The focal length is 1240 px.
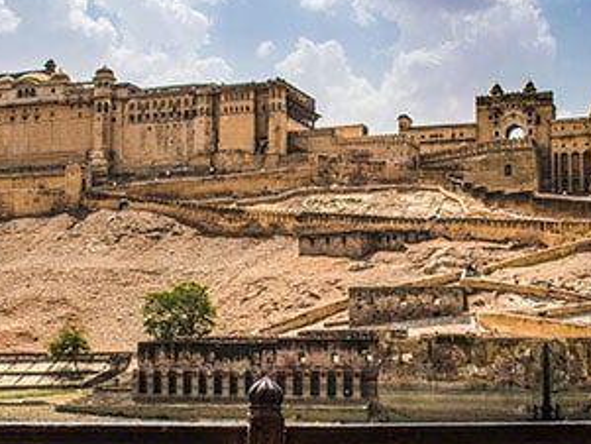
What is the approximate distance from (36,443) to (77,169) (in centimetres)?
6733

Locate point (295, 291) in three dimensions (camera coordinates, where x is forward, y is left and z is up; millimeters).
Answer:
(53737, 8, -3011)

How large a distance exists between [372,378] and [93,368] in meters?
12.7

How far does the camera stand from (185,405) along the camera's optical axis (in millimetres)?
40451

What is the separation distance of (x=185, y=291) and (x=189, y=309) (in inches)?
34.3

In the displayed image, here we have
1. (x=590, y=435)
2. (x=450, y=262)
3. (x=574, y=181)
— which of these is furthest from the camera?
(x=574, y=181)

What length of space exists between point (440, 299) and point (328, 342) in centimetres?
741

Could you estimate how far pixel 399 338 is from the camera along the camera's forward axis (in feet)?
129

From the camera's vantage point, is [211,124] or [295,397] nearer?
[295,397]

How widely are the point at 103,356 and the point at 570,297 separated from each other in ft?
58.3

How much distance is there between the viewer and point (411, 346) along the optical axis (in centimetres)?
3934

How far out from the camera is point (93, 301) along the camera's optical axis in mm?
56597

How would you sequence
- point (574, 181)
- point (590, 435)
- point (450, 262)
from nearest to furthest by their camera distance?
point (590, 435) → point (450, 262) → point (574, 181)

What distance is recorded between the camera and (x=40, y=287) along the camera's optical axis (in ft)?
193

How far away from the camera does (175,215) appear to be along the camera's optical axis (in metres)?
68.5

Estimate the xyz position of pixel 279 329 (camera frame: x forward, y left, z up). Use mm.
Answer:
(48169, 617, -4143)

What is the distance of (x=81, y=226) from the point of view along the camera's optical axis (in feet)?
225

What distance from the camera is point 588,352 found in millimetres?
38171

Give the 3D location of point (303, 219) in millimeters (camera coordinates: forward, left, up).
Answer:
(63411, -394, 158)

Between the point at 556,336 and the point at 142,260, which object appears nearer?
the point at 556,336

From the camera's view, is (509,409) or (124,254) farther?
(124,254)

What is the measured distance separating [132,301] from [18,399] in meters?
13.7

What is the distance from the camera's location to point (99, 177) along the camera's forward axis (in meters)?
77.1
